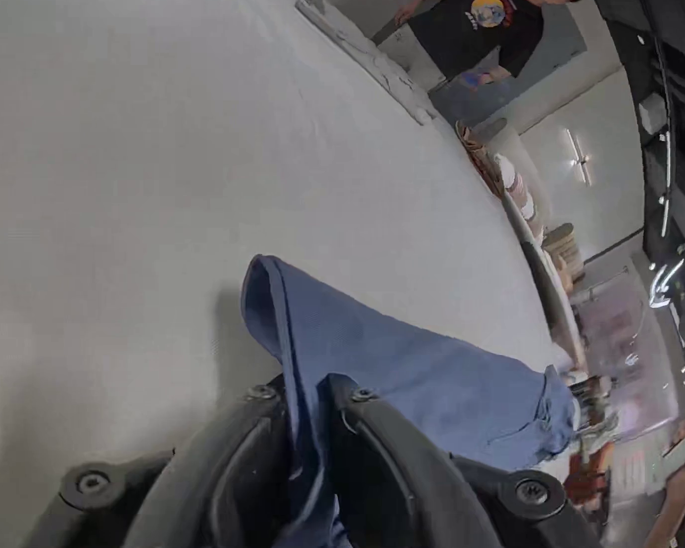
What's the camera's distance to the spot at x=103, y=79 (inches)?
Somewhere near 4.1 inches.

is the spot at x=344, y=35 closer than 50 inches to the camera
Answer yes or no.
yes

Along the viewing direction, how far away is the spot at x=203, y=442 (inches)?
The spot at x=203, y=442 sits about 2.4 inches away.

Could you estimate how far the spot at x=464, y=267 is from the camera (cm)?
Approximately 37.6 centimeters.

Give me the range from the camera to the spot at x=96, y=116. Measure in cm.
9.8 centimeters or so.

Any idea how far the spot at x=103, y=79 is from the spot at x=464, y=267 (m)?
About 0.436 meters, straight-line.

